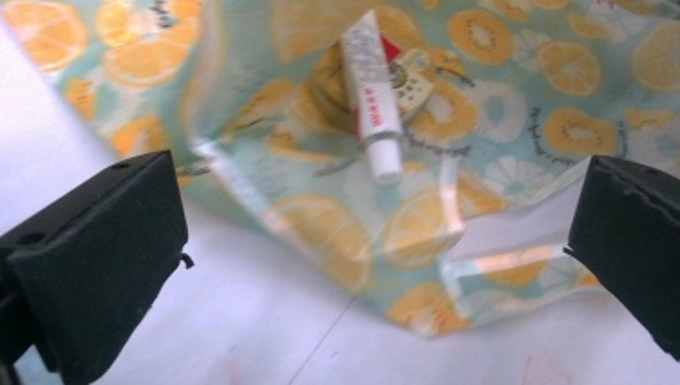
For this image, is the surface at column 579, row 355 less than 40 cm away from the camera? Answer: yes
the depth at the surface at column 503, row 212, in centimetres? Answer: 21.5 cm
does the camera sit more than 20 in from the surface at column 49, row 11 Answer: no
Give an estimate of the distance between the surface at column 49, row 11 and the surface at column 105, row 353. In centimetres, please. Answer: 23.0 cm
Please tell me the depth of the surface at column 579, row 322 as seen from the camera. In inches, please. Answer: 7.9 in
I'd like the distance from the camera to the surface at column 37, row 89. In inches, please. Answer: 8.1 in
